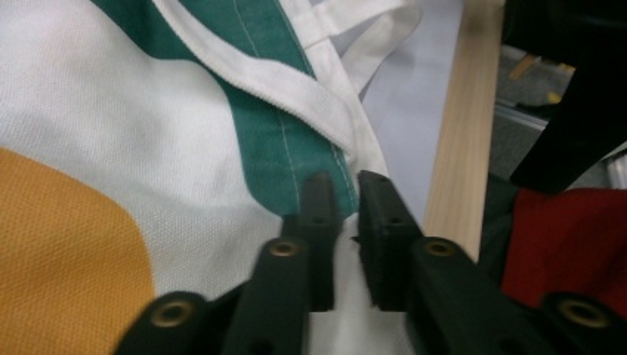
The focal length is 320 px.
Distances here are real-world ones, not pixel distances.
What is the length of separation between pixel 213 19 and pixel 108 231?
0.129m

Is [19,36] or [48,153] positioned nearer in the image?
[48,153]

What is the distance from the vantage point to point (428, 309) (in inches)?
2.50

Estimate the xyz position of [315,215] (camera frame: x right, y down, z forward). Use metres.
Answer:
(0.000, 0.010, 0.086)

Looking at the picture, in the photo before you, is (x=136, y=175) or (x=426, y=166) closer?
(x=136, y=175)

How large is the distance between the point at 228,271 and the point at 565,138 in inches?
14.69

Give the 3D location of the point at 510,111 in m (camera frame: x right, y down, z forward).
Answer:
(0.737, -0.247, 1.193)

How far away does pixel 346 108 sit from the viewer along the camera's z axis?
159 millimetres

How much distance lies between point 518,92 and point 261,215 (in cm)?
147.0

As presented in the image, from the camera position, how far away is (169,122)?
0.504 ft

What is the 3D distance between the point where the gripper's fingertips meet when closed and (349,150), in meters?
0.031

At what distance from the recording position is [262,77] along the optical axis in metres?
0.138

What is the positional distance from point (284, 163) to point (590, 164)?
37.5 cm

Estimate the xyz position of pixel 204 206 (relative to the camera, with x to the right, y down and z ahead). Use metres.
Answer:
(-0.042, 0.011, 0.123)

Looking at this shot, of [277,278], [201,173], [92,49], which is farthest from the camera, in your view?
[92,49]

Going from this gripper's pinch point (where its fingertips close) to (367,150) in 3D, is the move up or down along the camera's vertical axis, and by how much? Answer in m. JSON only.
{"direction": "up", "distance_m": 0.021}

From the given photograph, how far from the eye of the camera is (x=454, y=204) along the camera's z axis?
0.194 metres

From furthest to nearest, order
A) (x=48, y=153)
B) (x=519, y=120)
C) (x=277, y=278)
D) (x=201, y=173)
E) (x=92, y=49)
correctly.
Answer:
(x=519, y=120) > (x=92, y=49) > (x=201, y=173) > (x=48, y=153) > (x=277, y=278)

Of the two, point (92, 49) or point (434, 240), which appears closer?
point (434, 240)

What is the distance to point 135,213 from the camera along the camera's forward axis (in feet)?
0.348

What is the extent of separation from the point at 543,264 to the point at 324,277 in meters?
0.204

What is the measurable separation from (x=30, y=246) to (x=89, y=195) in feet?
0.087

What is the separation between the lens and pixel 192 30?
137 millimetres

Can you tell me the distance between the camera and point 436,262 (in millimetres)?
67

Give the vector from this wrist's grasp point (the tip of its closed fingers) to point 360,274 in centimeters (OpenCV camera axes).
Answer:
(0.7, 2.8, 0.5)

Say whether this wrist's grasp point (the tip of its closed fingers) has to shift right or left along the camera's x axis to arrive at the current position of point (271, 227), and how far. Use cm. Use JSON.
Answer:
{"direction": "left", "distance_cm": 2.6}

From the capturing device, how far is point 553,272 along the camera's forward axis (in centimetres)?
21.2
